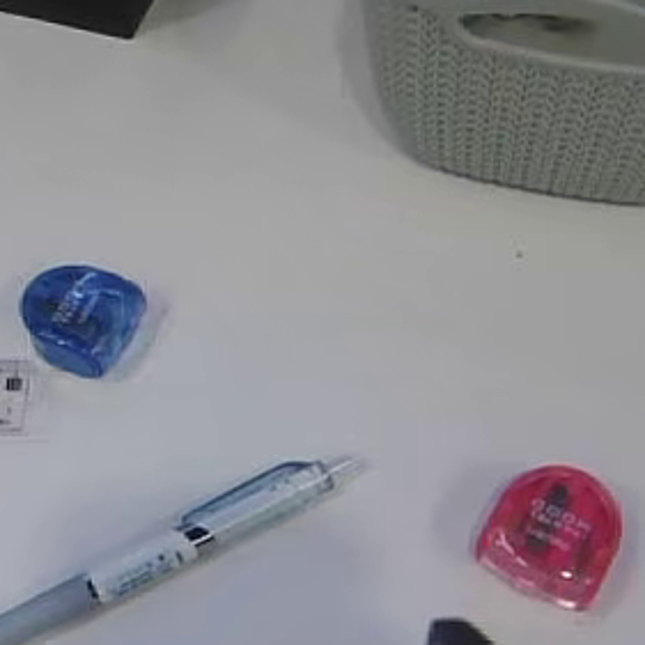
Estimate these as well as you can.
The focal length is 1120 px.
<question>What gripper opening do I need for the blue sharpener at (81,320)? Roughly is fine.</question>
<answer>About 0.04m.</answer>
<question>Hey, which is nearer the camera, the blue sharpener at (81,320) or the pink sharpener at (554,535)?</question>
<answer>The closer one is the pink sharpener.</answer>
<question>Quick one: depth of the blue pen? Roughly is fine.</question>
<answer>Looks like 0.35m.</answer>
